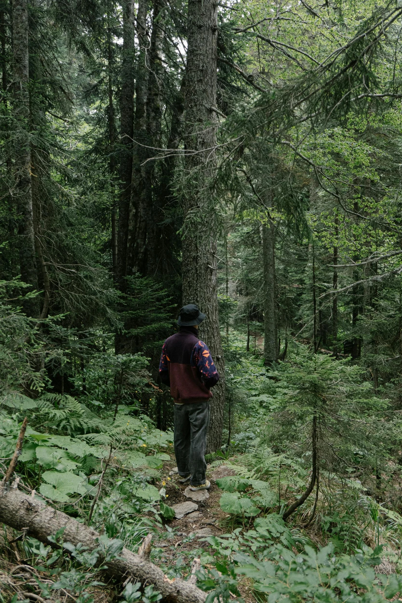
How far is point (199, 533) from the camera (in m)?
3.889
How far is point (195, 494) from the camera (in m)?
4.738
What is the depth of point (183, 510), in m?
4.441
